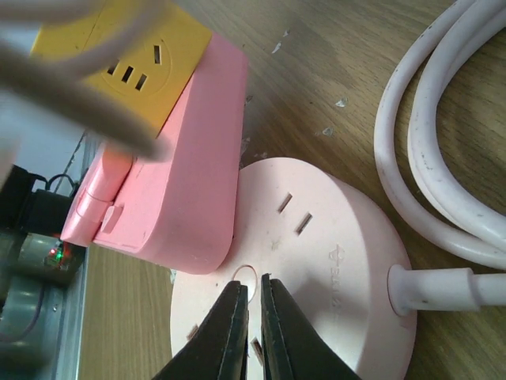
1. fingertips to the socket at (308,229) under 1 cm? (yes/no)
No.
